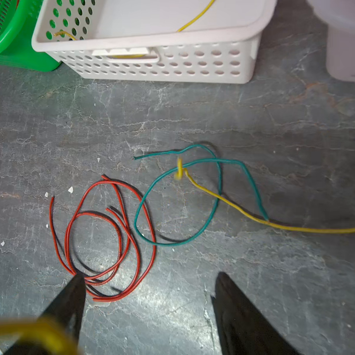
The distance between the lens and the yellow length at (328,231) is 18.8 cm.
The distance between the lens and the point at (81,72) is 26.5 cm.
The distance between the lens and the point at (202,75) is 21.7 cm.
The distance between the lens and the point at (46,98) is 30.8 cm.
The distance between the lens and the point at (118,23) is 28.0 cm.
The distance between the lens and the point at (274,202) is 20.1 cm.
